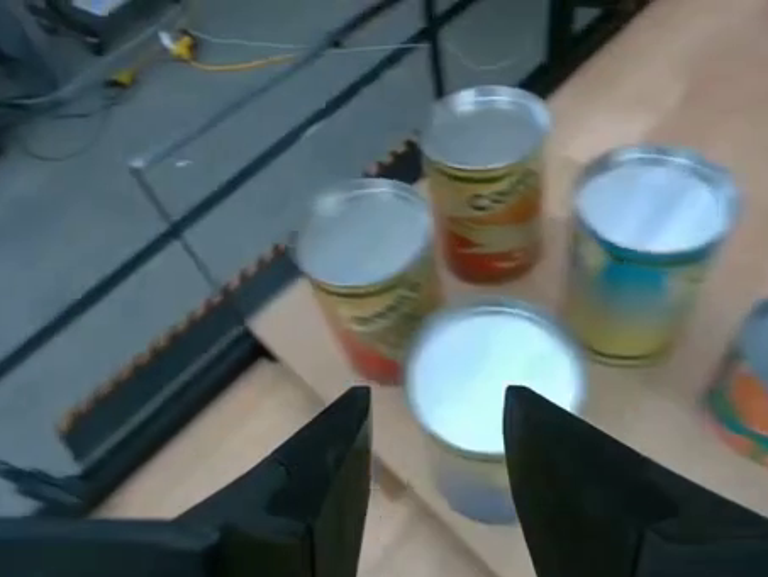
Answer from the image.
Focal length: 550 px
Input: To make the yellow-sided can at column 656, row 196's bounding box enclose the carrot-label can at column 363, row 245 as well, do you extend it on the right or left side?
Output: left
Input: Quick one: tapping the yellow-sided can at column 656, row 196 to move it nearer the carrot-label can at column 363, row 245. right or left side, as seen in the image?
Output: right
